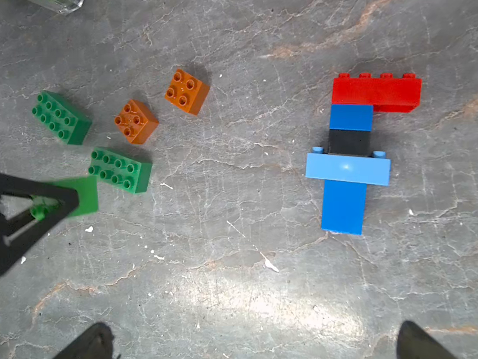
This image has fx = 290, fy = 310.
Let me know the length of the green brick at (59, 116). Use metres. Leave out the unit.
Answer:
0.071
